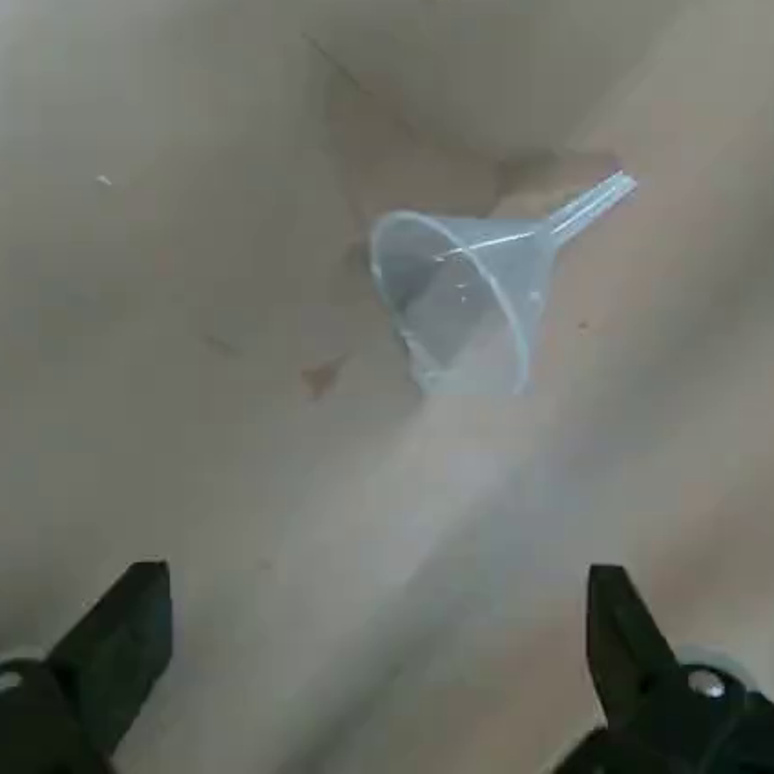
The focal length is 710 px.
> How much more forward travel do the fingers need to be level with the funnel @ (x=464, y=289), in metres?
0.193 m from the fingertips.
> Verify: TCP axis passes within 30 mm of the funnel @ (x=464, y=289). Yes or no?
no
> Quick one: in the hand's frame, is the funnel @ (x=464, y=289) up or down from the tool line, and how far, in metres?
Go 0.054 m up.
